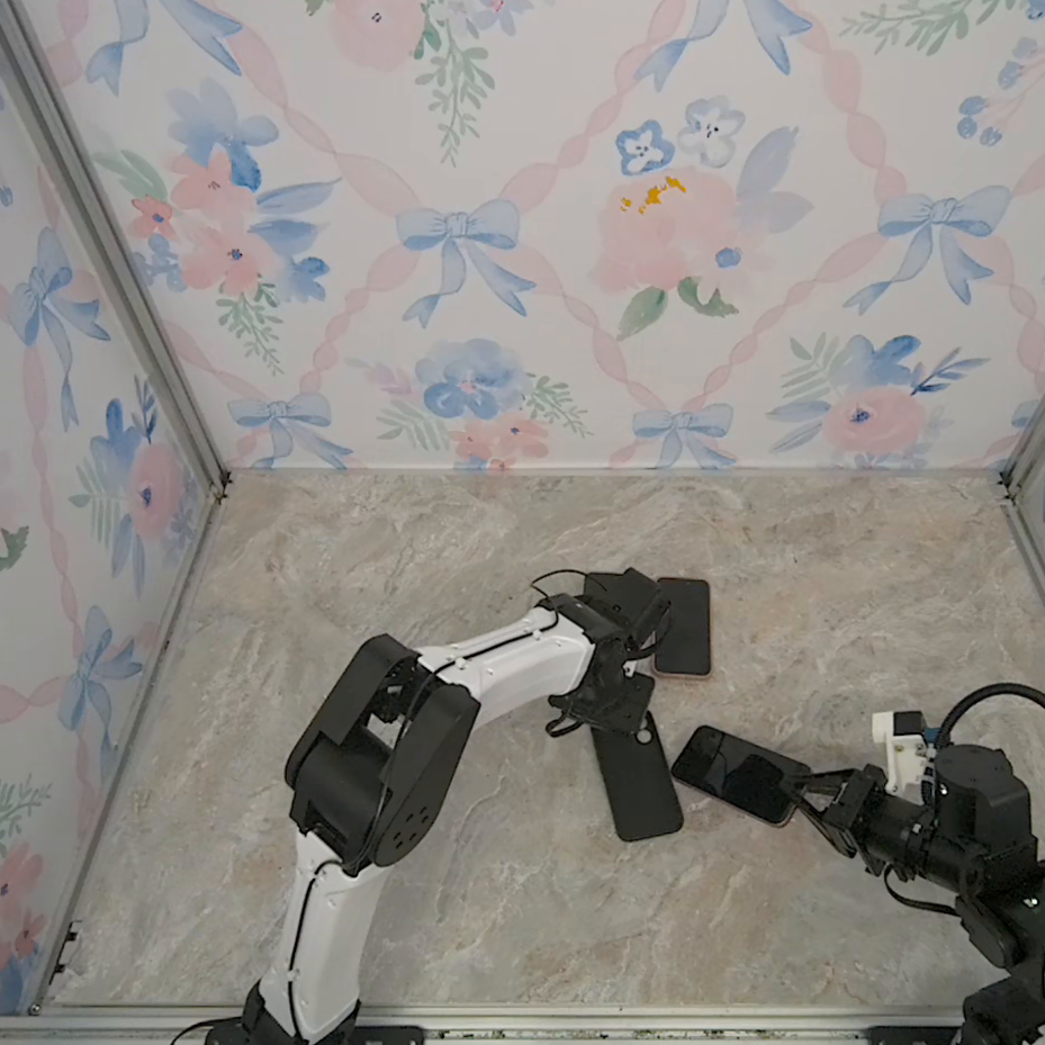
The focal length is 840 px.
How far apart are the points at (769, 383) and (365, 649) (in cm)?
78.1
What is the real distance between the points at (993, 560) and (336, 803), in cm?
95.1
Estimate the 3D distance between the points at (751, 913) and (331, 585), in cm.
65.3
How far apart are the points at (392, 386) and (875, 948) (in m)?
0.887
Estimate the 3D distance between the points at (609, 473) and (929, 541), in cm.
46.3
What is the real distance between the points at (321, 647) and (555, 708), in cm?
50.8
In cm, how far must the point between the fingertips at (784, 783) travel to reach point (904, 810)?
12.8
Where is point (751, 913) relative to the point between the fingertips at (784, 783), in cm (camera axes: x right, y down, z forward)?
-2.7, 13.8, 2.2
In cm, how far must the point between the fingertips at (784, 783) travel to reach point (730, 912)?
14.8
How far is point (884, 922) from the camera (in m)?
0.846
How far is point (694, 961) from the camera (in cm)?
82.0
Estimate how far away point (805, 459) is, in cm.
126.0
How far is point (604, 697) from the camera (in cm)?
85.0
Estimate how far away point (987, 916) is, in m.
0.630
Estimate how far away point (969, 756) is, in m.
0.676
